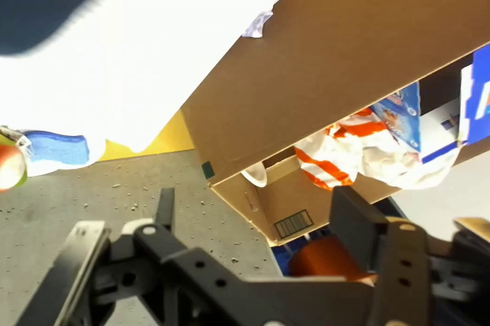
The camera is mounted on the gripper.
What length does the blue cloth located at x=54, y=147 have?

Approx. 11 cm

